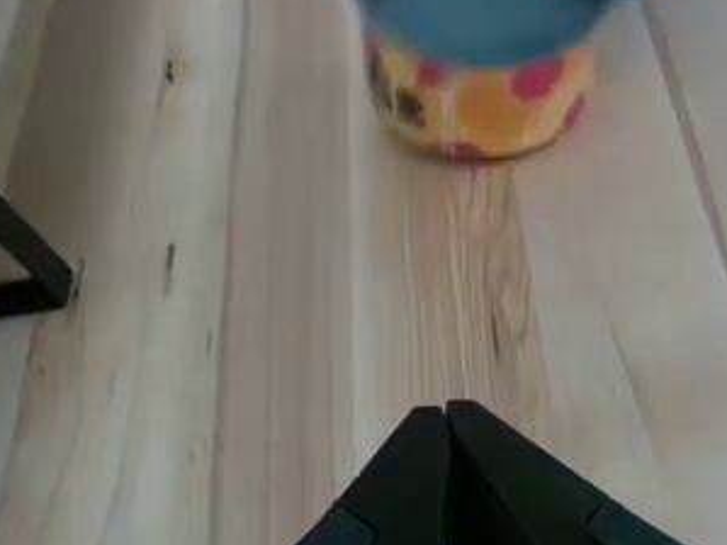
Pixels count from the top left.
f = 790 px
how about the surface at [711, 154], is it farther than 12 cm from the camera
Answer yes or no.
Yes

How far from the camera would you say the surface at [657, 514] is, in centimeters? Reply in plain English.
Looking through the camera, the surface at [657, 514] is about 15.5 cm away.

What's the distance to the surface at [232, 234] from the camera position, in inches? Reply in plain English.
The distance between the lens and the surface at [232, 234] is 8.5 in.

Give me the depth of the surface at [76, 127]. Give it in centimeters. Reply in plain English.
The estimated depth of the surface at [76, 127] from the camera is 25.4 cm.

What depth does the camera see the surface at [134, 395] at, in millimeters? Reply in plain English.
The estimated depth of the surface at [134, 395] from the camera is 195 mm.

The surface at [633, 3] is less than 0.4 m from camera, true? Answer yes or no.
Yes

